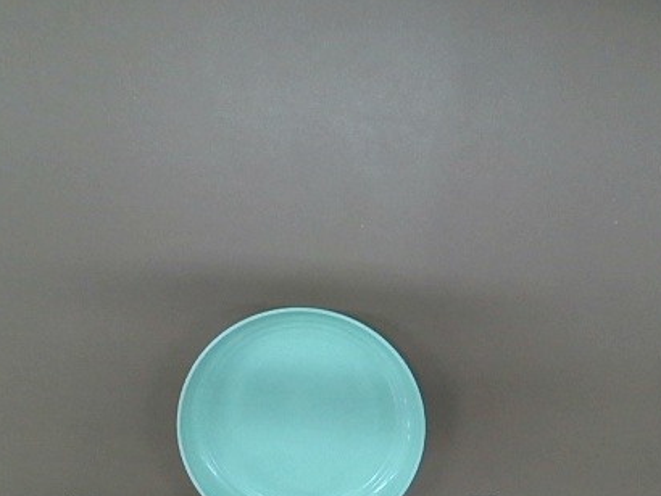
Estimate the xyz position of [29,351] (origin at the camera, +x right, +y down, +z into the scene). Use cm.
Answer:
(-25.0, 8.7, 51.2)

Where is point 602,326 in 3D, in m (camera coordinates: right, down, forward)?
(0.221, 0.064, 0.505)

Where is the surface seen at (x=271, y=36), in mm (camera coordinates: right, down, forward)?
(-45, -163, 487)

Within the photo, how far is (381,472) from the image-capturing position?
1.667 feet

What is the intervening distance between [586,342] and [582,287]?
4.5 centimetres

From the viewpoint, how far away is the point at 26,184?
1.638 ft

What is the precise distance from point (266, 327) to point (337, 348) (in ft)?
0.196

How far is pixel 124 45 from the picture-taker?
488 mm

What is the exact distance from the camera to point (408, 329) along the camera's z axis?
507 mm

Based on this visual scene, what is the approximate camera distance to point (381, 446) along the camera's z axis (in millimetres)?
509

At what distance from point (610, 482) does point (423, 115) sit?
344 millimetres

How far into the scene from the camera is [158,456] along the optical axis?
51.9 cm

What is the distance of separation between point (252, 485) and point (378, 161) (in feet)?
0.941

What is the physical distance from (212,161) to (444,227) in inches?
7.52

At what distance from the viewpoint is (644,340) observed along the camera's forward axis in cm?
50.6

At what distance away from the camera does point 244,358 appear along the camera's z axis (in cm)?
50.4

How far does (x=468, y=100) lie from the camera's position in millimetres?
490

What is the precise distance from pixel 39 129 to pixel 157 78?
10.3 cm
